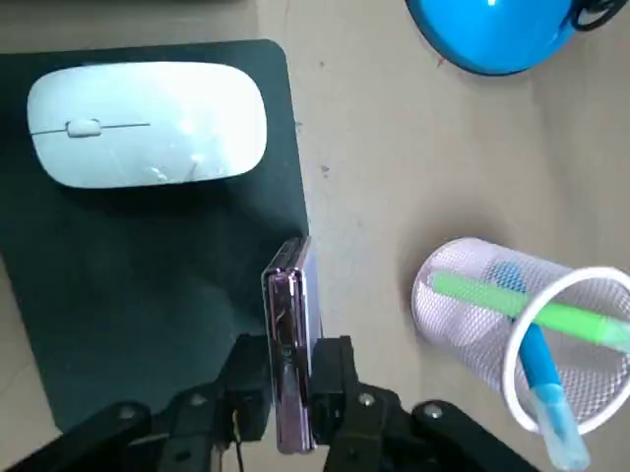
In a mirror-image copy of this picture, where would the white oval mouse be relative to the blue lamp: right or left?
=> Right
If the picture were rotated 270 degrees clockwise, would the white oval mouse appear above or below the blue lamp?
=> Below
